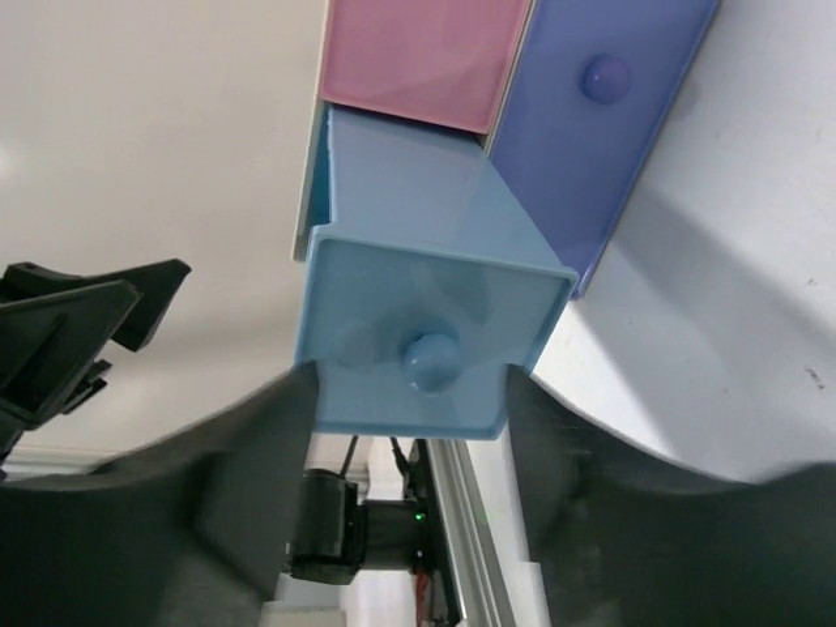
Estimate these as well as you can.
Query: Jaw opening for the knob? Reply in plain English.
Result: My estimate is 1.8 cm.
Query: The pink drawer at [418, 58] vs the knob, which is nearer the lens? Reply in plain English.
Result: The nearer one is the knob.
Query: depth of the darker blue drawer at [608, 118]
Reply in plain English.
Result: Maybe 23.3 cm.
